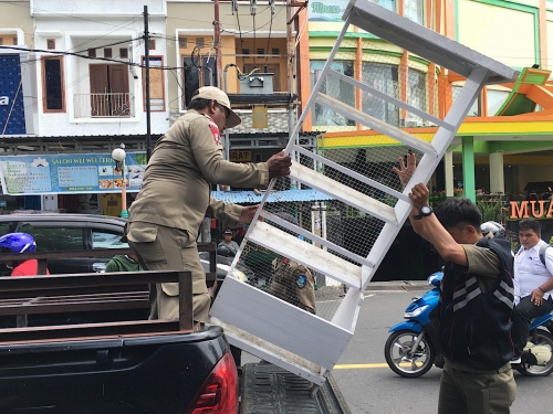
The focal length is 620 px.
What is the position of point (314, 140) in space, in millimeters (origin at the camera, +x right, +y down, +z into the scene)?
(889, -1546, 14328)

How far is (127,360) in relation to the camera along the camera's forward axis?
6.48 feet

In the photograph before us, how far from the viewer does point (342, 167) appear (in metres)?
3.49

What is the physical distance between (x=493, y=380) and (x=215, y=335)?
1581mm

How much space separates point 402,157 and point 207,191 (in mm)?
1135

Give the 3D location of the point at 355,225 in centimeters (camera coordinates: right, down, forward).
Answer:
(50, 12, 390)

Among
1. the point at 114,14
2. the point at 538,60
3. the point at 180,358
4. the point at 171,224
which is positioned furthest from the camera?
the point at 538,60

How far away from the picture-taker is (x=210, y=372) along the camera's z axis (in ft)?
6.59

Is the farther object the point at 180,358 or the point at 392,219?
the point at 392,219

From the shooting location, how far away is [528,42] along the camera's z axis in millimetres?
25220

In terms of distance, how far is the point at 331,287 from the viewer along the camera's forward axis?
4411mm

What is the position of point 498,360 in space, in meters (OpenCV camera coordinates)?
(1.06, 0.74, 2.94)

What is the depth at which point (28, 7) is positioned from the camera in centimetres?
1647

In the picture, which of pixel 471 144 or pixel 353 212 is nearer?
pixel 353 212

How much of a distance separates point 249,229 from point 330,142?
43.0 ft

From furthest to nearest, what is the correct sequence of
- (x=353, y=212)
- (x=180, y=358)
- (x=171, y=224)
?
(x=353, y=212) → (x=171, y=224) → (x=180, y=358)

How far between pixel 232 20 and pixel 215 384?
53.2ft

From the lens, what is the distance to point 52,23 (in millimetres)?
16492

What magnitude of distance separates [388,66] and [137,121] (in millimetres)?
13673

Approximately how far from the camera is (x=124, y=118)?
54.1 ft

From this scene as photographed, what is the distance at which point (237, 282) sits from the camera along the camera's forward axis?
3.33m

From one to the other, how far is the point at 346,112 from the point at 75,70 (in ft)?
49.1
